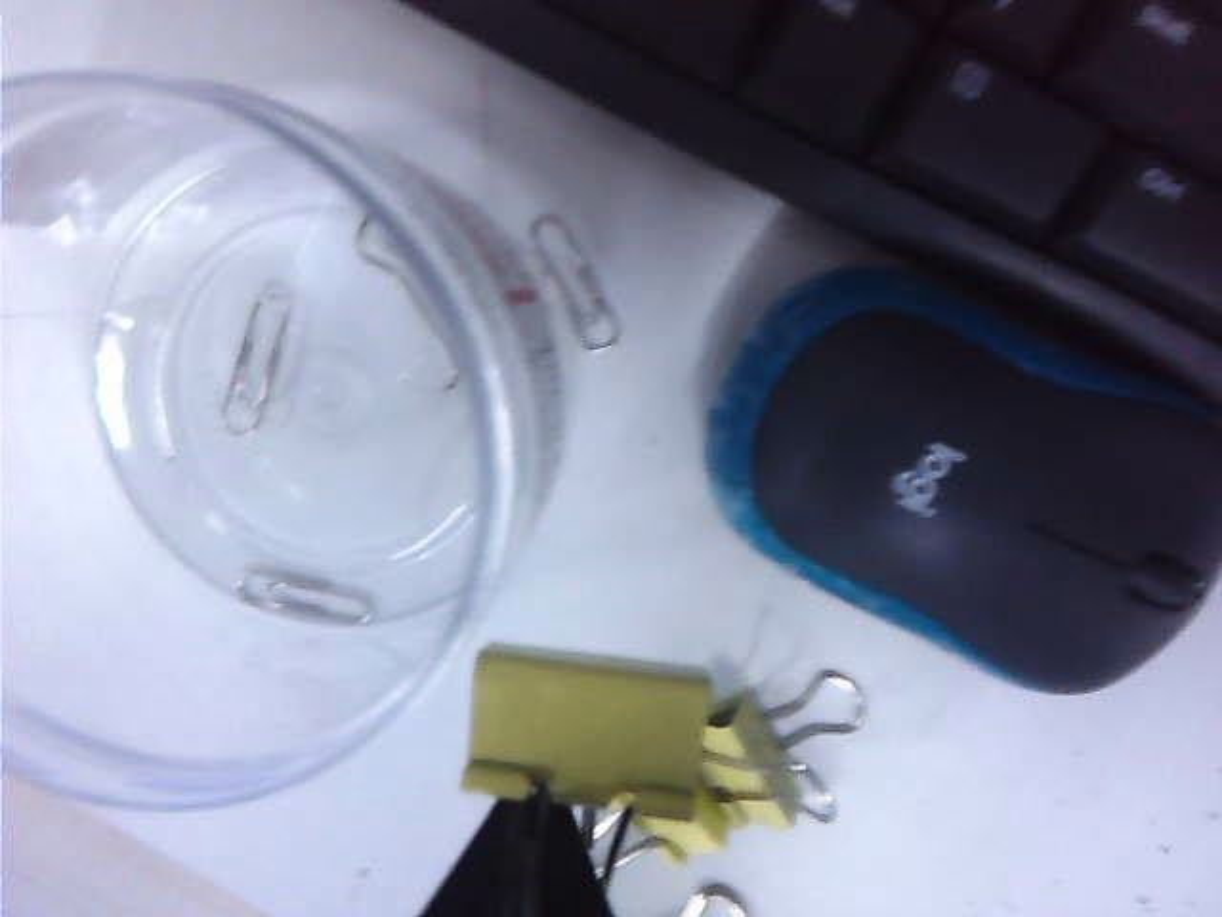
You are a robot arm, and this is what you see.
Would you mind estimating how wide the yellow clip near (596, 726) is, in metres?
Around 0.015 m
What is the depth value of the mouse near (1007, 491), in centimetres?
Around 13.4 cm
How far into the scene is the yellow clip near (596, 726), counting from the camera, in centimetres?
Around 9.3 cm
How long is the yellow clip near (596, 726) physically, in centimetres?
Around 2.5 cm
